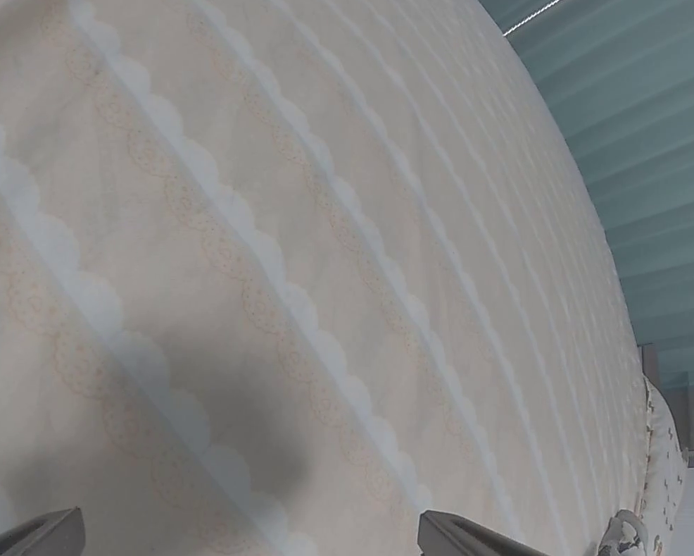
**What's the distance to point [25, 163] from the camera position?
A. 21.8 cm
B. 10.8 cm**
B.

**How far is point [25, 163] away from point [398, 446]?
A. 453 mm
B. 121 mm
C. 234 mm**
C.

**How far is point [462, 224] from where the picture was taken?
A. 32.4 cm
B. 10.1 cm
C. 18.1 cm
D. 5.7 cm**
A.

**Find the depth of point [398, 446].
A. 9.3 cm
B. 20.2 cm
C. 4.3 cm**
B.

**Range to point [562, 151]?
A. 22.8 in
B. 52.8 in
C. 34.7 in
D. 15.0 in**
C.

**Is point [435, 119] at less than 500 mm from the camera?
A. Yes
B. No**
A.

